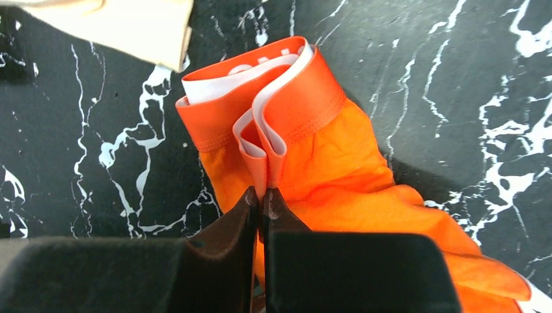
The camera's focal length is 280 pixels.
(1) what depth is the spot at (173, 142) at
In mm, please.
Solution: The spot at (173, 142) sits about 182 mm away.
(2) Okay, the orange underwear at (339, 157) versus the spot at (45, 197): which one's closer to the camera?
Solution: the orange underwear at (339, 157)
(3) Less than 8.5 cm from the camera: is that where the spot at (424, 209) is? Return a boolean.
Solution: false
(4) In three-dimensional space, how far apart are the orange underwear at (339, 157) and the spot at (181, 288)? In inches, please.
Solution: 5.2 in or so.
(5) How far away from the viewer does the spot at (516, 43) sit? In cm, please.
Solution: About 13.8 cm from the camera.
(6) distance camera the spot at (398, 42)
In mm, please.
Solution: 143 mm, roughly.
